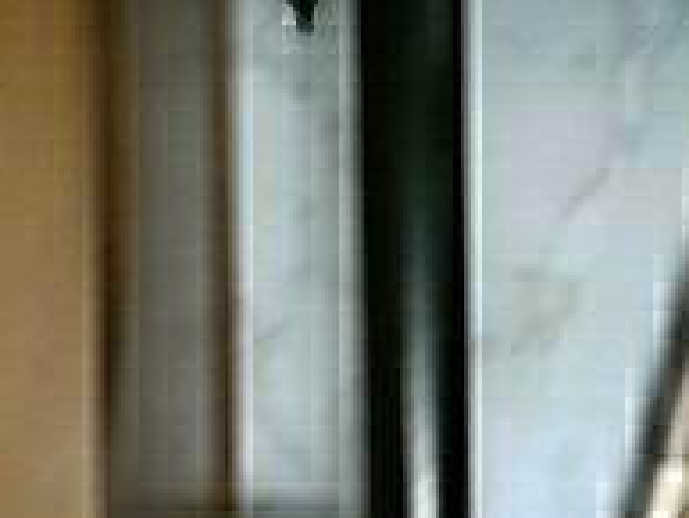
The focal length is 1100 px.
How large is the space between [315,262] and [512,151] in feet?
0.191

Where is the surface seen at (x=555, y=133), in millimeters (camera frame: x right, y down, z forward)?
(54, -32, 282)

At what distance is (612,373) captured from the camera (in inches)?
11.04

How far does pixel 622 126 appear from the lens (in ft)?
0.920

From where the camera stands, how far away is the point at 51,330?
161mm

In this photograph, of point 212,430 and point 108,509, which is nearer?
point 108,509

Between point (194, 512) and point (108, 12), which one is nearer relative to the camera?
point (108, 12)

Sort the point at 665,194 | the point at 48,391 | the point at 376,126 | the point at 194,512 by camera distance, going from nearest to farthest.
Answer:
1. the point at 48,391
2. the point at 376,126
3. the point at 194,512
4. the point at 665,194

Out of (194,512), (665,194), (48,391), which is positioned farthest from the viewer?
(665,194)

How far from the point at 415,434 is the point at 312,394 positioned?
86 millimetres

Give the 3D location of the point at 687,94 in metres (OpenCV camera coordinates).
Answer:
(0.088, -0.042, 0.279)

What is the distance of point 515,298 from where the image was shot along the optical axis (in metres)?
0.282

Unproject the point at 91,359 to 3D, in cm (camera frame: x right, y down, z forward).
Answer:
(-3.7, 1.4, 16.1)

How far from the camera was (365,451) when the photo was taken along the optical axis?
0.206m

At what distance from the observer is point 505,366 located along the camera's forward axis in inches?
11.12

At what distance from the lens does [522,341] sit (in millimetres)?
282

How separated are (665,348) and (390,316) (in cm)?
10.6

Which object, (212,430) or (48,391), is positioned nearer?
(48,391)

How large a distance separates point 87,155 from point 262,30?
0.131 m

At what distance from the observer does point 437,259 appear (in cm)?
20.4

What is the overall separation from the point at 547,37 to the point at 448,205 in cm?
9.6

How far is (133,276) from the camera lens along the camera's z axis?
18.3 centimetres
